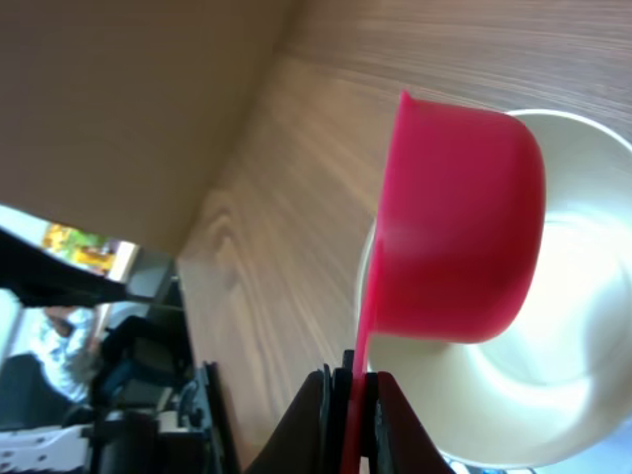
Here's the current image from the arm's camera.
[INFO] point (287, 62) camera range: 78.1 cm
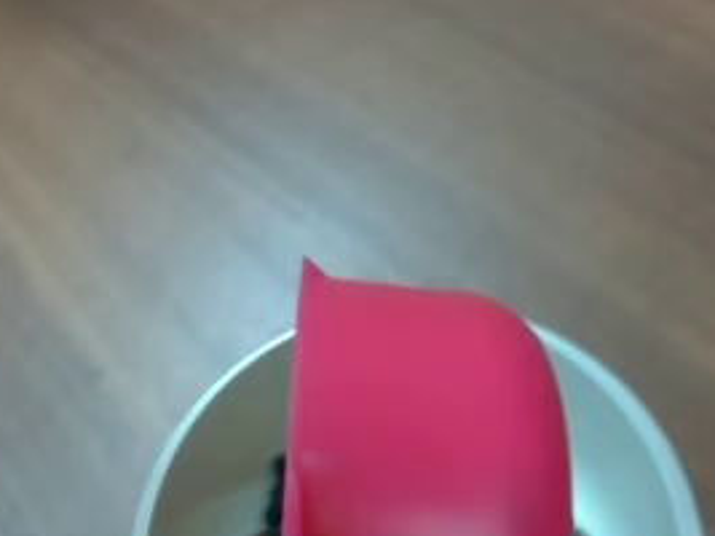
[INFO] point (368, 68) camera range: 51.9 cm
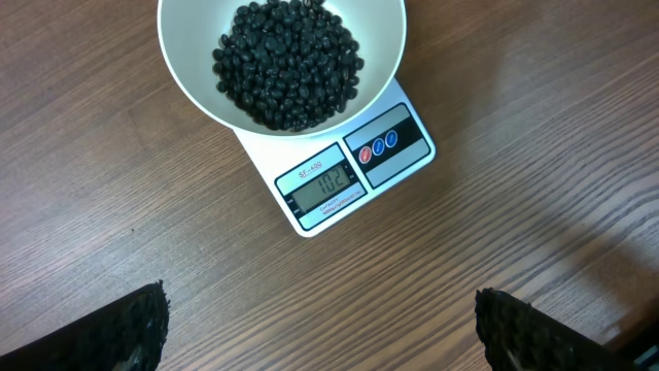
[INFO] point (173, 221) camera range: 31.1 cm
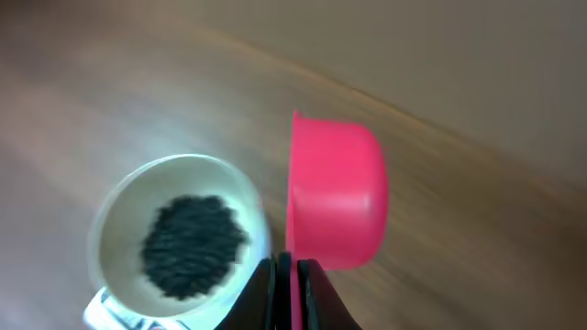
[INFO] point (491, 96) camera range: 37.0 cm
